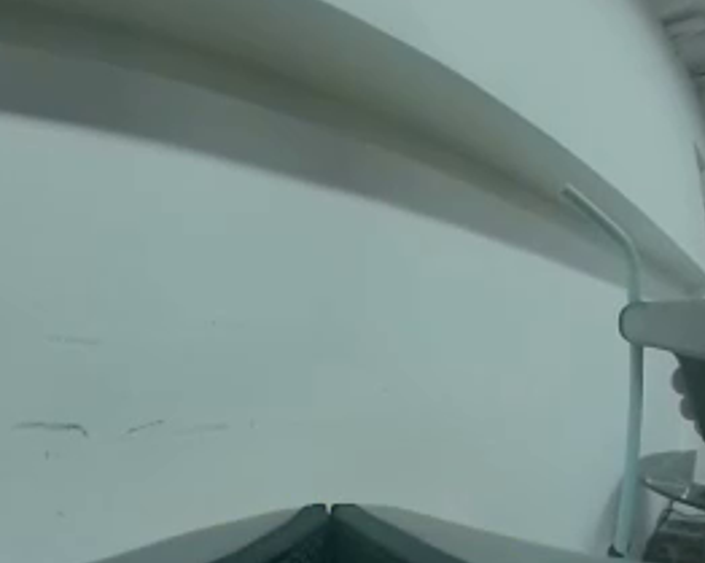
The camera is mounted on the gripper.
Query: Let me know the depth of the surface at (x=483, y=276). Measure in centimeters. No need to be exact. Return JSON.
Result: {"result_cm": 81}
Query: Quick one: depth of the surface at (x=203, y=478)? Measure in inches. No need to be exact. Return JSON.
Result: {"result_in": 17}
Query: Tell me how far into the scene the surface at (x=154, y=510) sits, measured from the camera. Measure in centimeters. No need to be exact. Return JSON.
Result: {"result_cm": 40}
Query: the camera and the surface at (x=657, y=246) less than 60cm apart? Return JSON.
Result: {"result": false}
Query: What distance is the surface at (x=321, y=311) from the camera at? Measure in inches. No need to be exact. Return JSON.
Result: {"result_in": 23}
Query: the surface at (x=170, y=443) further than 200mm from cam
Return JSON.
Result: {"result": true}
